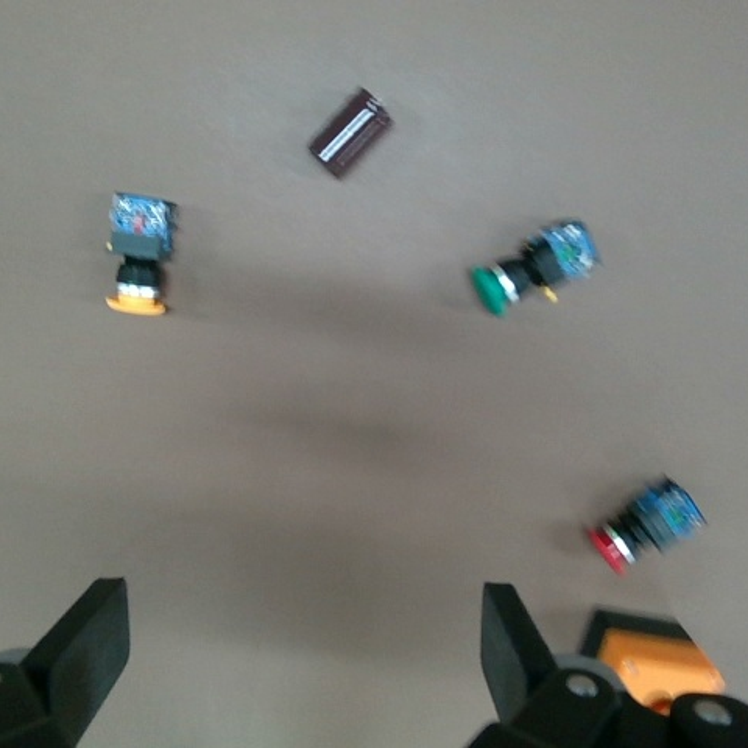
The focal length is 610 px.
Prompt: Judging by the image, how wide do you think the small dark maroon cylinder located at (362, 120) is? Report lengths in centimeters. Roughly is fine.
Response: 3 cm

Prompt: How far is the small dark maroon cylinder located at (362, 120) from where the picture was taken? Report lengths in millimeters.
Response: 379 mm

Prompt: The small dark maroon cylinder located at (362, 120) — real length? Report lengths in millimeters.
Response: 52 mm

